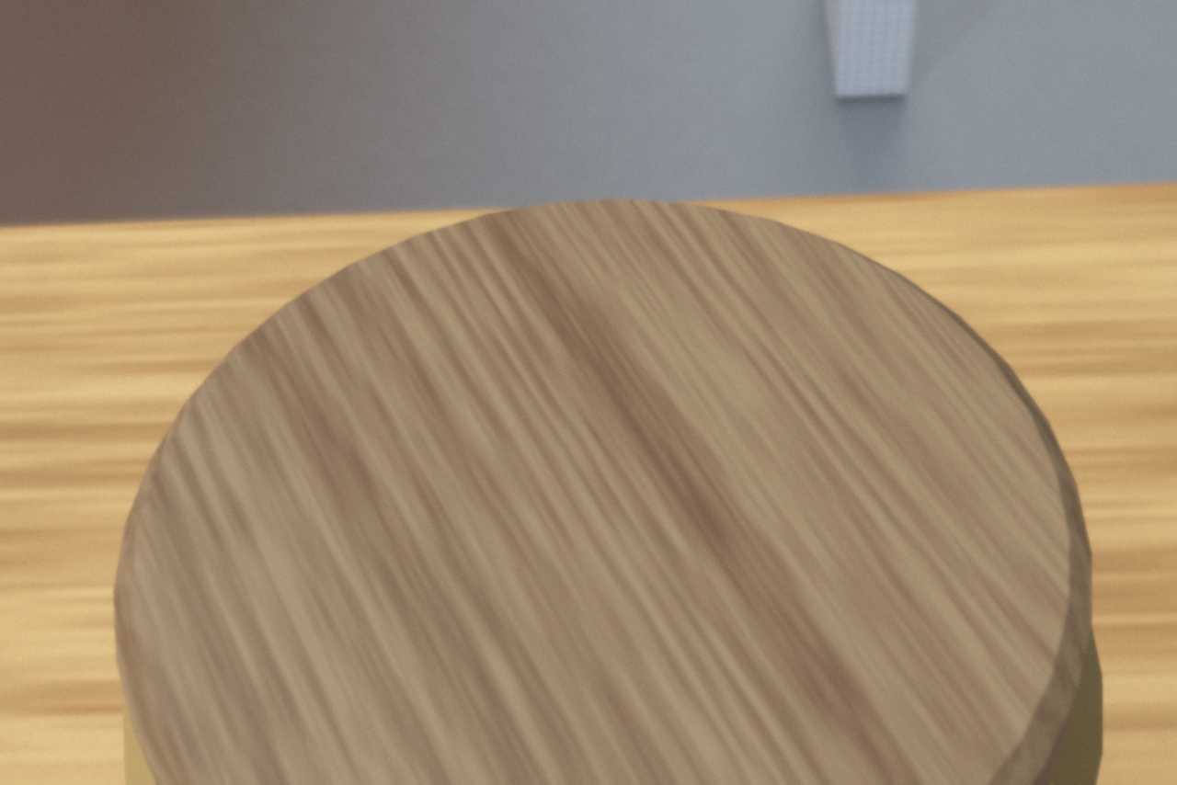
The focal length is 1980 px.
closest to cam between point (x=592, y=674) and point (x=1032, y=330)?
point (x=592, y=674)
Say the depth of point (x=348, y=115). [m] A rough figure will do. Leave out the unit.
1.85
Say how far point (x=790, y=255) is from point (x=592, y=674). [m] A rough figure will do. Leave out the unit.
0.05
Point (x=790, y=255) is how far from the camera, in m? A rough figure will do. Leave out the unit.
0.18
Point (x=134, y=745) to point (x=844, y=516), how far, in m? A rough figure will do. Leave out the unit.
0.06
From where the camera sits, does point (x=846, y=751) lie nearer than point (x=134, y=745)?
Yes
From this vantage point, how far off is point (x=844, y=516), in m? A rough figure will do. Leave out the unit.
0.16
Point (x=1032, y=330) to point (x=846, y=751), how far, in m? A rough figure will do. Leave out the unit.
0.24
